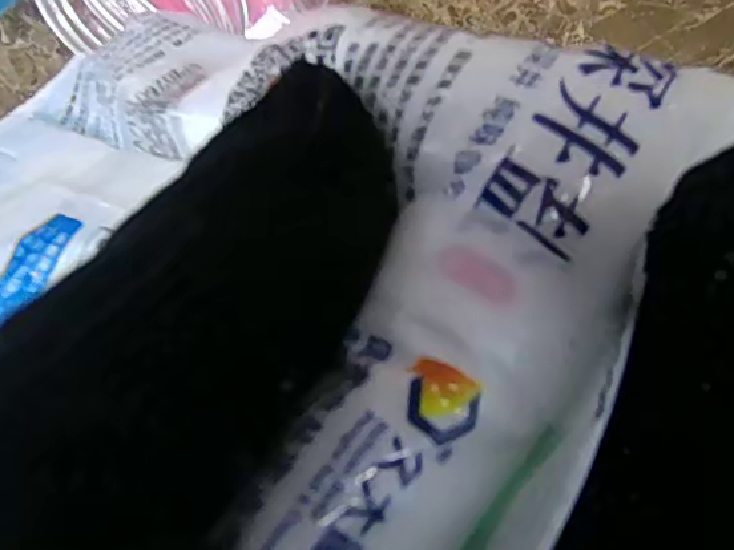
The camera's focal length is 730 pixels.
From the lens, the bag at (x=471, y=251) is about 7.9 cm away.
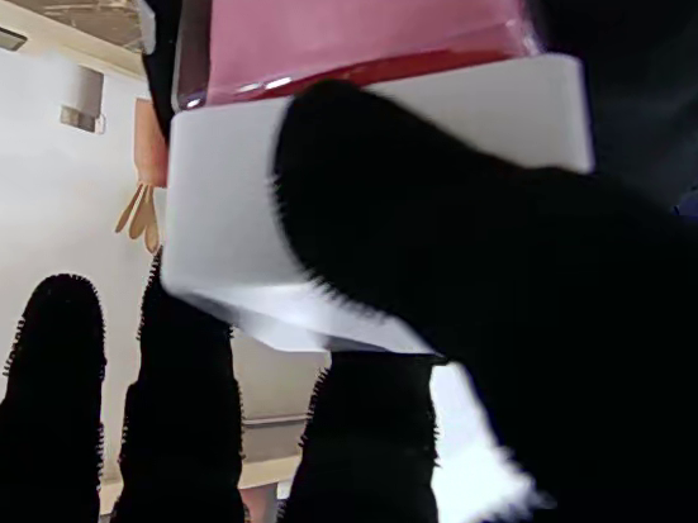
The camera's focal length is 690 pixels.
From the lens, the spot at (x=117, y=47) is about 61.7 cm away.
